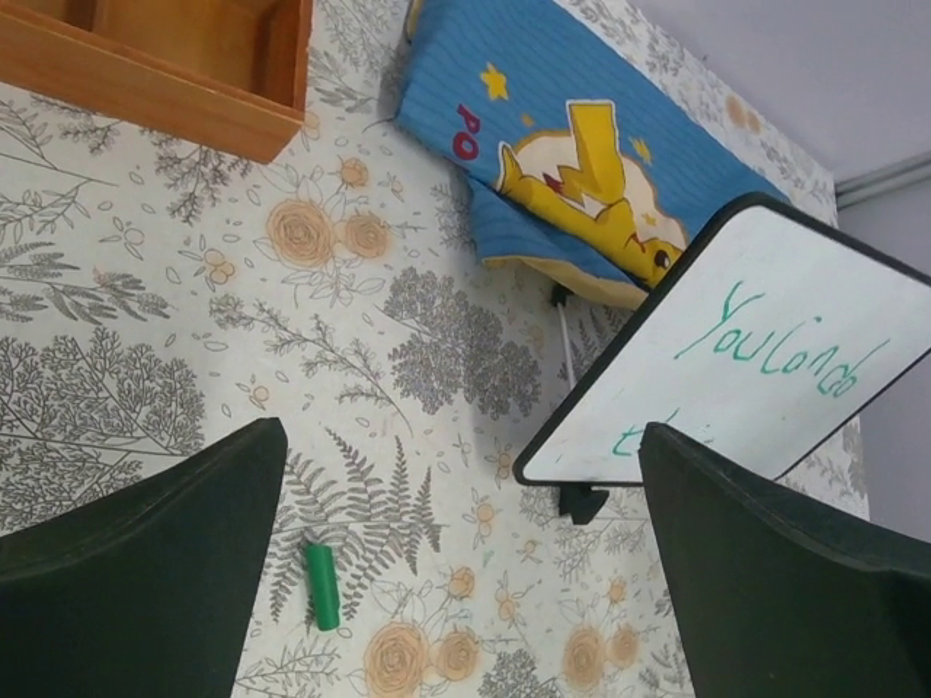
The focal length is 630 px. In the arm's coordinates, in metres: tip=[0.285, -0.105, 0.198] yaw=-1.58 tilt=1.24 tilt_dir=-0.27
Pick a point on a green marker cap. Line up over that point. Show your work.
Green marker cap: pixel (319, 553)
Going straight down, the gripper lands at: (224, 481)
Offset right in the image ~ 0.046 m
Offset up in the image ~ -0.033 m
Image right, in the arm's axes = (cos(yaw), sin(yaw)) = (cos(-1.58), sin(-1.58)) = (-0.009, -1.000)
Image up, in the arm's axes = (-sin(yaw), cos(yaw)) = (1.000, -0.009)
Move = offset right * image right + offset up * image up = 0.046 * (-0.009, -1.000) + (-0.033) * (1.000, -0.009) = (-0.033, -0.046) m
New position = tip + move = (0.285, -0.105) + (-0.033, -0.046) = (0.252, -0.151) m
Length of the move = sqrt((-0.033)**2 + (-0.046)**2) = 0.057 m
Lined up before the move (within 0.02 m)? 0.057 >= 0.02, so no
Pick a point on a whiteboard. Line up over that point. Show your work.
Whiteboard: pixel (786, 320)
Going straight down, the gripper lands at: (224, 481)
Offset right in the image ~ 0.255 m
Offset up in the image ~ 0.094 m
Image right, in the arm's axes = (cos(yaw), sin(yaw)) = (cos(-1.58), sin(-1.58)) = (-0.009, -1.000)
Image up, in the arm's axes = (-sin(yaw), cos(yaw)) = (1.000, -0.009)
Move = offset right * image right + offset up * image up = 0.255 * (-0.009, -1.000) + 0.094 * (1.000, -0.009) = (0.092, -0.256) m
New position = tip + move = (0.285, -0.105) + (0.092, -0.256) = (0.377, -0.361) m
Length of the move = sqrt(0.092**2 + (-0.256)**2) = 0.272 m
Lined up before the move (within 0.02 m)? 0.272 >= 0.02, so no
